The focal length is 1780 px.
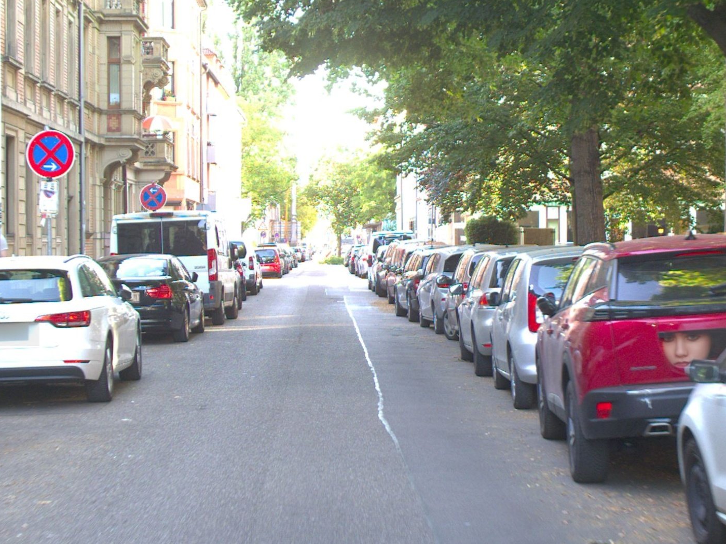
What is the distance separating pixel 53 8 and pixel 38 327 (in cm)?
2496

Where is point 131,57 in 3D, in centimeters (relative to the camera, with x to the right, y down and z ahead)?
(-703, -647, 5379)

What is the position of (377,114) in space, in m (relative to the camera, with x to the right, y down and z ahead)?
(0.47, -4.97, 56.49)

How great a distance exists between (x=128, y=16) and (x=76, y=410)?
1424 inches

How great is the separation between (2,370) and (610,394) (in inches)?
283

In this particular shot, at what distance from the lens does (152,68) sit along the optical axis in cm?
5316

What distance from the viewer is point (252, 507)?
1042 cm

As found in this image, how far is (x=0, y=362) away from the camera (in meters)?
16.3

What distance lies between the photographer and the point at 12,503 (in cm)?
1064

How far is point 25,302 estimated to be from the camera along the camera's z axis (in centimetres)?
1641

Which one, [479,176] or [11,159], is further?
[479,176]

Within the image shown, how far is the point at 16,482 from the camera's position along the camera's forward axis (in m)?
11.7

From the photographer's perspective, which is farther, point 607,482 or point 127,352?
point 127,352

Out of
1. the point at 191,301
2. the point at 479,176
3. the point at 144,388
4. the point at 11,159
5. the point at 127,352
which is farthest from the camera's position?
the point at 479,176

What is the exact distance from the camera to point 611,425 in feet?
36.0

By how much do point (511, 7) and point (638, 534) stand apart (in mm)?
19740

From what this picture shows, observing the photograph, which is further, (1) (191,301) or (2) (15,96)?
(2) (15,96)

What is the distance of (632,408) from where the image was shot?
35.9ft

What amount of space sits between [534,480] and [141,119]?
41.0 m

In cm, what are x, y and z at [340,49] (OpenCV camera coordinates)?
(-37, -367, 2949)

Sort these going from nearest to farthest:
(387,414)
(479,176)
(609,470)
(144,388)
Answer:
(609,470) → (387,414) → (144,388) → (479,176)

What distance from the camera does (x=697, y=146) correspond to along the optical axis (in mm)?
53624

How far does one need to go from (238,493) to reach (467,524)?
1.77 meters
